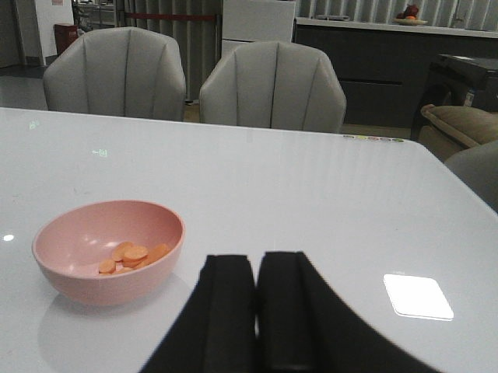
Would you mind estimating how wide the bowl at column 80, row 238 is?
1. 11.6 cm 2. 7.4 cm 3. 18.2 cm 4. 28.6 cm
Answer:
1
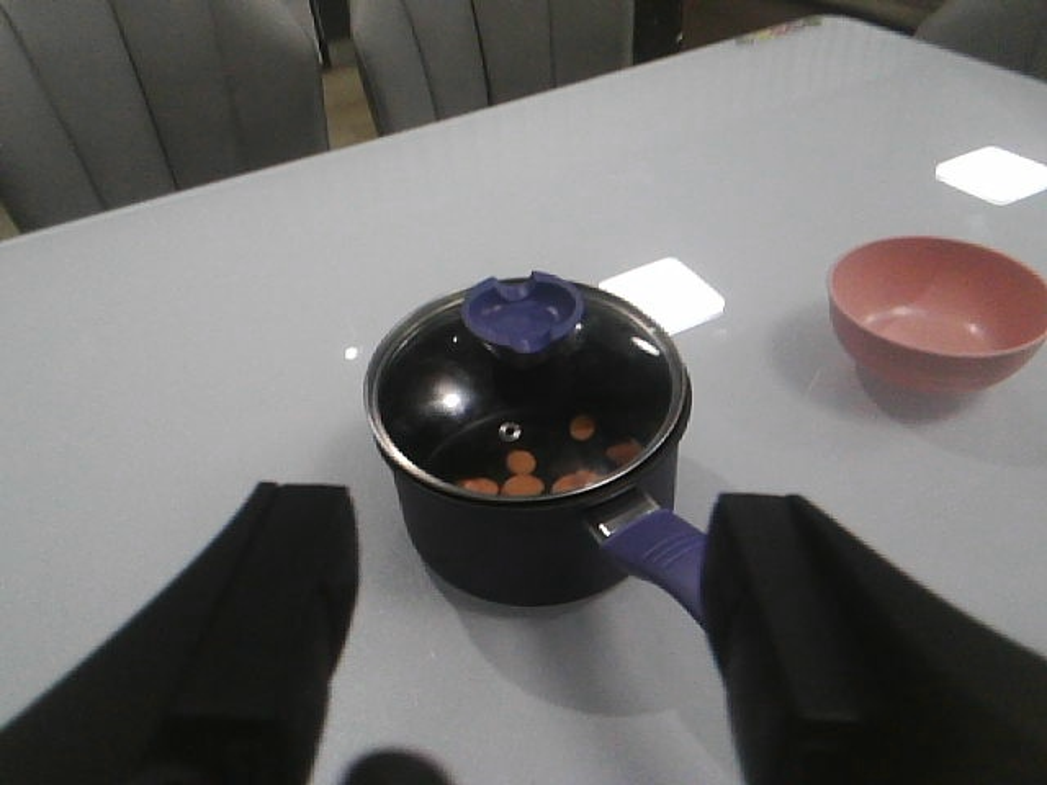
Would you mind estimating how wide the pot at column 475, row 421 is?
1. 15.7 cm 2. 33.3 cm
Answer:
1
